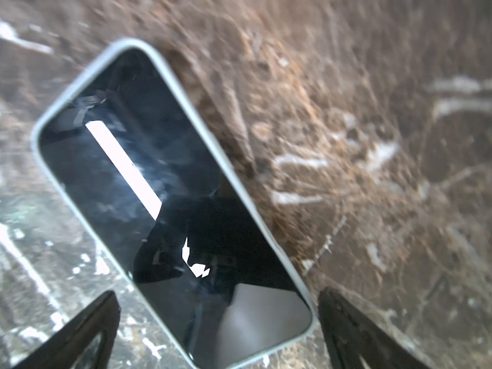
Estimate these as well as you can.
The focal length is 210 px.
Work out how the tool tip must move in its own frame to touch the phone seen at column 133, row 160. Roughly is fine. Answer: left by 39 millimeters; up by 53 millimeters; forward by 29 millimeters
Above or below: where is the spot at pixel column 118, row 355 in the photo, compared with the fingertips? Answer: below
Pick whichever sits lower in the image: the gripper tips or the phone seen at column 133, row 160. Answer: the gripper tips
